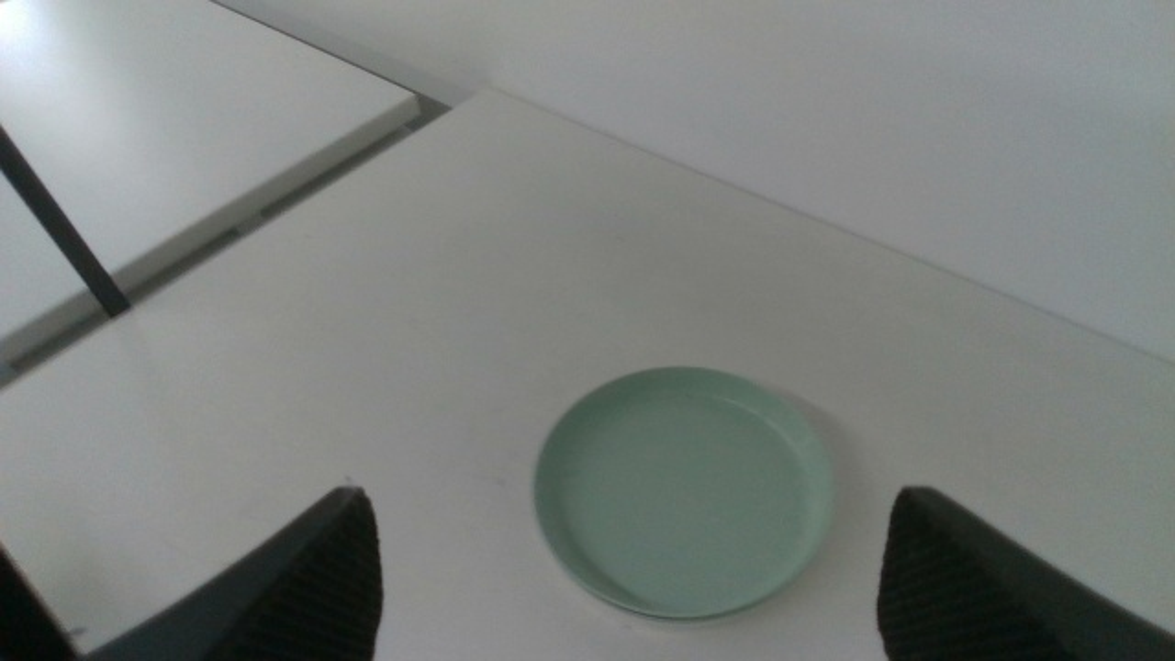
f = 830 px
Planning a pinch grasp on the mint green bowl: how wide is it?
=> 7.4 inches
